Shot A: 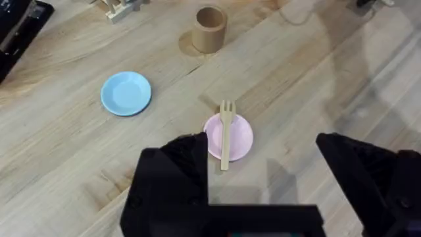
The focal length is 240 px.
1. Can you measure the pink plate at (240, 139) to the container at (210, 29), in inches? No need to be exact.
7 inches.
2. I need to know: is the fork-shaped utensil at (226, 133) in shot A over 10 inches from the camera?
Yes.
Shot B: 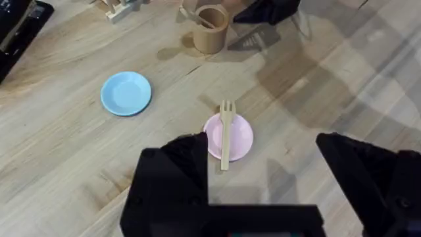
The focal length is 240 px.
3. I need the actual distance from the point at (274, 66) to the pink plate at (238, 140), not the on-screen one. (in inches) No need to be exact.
6 inches.
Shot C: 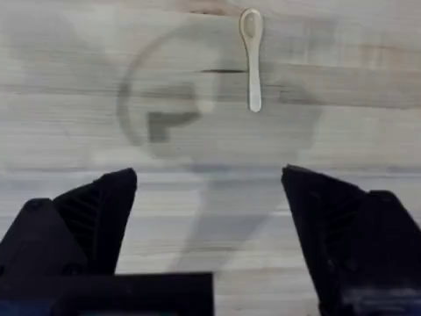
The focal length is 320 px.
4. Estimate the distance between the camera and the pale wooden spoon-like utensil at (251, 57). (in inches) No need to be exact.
14 inches.
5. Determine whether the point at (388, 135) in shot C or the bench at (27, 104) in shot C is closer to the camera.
The bench at (27, 104) in shot C.
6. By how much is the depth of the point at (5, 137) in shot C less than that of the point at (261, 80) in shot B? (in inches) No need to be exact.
3 inches.
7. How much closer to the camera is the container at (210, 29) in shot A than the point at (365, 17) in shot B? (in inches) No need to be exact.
4 inches.
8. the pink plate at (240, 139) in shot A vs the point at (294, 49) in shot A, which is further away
The point at (294, 49) in shot A.
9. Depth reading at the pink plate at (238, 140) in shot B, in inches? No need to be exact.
15 inches.
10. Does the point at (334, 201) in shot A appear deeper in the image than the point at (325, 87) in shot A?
No.
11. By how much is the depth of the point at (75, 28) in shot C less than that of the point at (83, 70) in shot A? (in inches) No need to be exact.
3 inches.
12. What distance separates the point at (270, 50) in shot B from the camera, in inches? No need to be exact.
18 inches.
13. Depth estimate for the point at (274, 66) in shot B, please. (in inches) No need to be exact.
17 inches.
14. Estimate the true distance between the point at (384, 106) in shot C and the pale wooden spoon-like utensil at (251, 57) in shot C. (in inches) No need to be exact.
7 inches.
